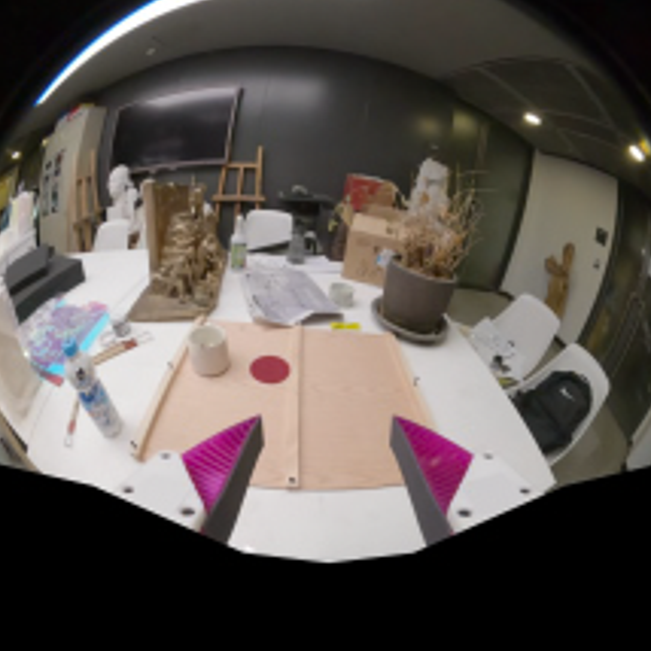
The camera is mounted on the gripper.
**Question:** Tell me if pixel (524, 302) is nearer to the camera than 1.7 ft. Write 1 for yes and 0 for no.
**Answer:** 0

**Question:** I'd like to know which is nearer the camera: pixel (485, 299) or pixel (196, 126).
**Answer:** pixel (196, 126)

**Question:** Compare the depth of pixel (111, 241) and pixel (132, 196). Which is farther?
**Answer:** pixel (132, 196)

